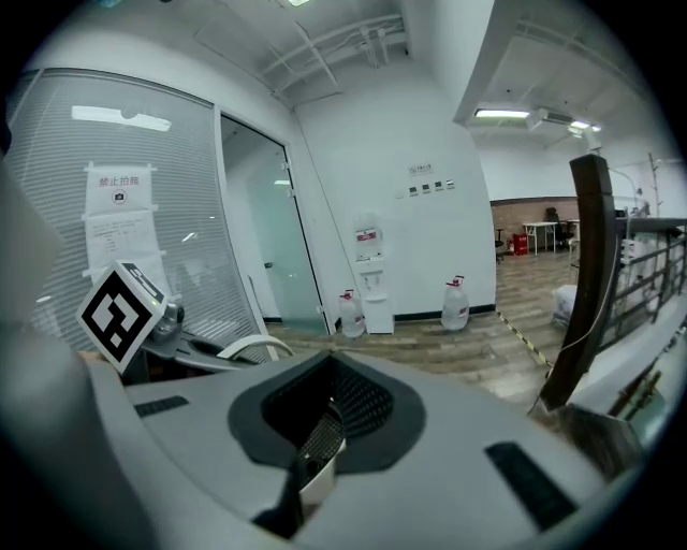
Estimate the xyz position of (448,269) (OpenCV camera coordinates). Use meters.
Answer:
(1.119, -0.051, 1.476)

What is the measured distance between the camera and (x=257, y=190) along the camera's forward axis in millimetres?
1799

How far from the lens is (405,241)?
1.568 m

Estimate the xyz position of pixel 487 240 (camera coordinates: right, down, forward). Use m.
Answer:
(1.467, -0.335, 1.248)

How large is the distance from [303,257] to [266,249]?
62.7cm

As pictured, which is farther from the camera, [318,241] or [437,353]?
[318,241]

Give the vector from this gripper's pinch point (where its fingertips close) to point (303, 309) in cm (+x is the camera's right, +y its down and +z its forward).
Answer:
(-43.4, 39.1, 185.1)

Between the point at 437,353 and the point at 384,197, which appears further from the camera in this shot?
the point at 384,197

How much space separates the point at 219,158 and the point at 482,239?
2236 mm

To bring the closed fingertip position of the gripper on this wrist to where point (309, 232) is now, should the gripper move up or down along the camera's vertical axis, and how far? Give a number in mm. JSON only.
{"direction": "up", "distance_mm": 491}

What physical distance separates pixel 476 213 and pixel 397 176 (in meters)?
0.848

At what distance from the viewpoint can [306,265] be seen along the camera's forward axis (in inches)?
68.15

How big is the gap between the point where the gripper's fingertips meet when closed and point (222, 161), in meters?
1.217

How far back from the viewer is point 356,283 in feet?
6.113

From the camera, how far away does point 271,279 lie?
2.114 meters

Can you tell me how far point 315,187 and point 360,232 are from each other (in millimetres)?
797

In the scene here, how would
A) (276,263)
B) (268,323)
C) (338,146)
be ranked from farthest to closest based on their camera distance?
(268,323), (276,263), (338,146)

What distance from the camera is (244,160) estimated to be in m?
1.770

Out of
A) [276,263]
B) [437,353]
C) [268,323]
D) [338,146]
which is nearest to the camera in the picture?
[437,353]

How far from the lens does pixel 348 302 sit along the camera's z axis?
65.63 inches

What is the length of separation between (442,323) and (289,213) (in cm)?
199.2

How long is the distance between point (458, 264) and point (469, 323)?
61.2 centimetres

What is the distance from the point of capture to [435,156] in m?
1.221

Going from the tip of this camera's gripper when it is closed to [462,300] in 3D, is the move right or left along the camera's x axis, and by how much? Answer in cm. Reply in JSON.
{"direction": "right", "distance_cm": 112.9}

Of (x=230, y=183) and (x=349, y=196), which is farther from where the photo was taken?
(x=230, y=183)

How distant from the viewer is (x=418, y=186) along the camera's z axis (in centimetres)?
137.1

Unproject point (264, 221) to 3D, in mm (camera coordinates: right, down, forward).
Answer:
(-928, -655, 1875)
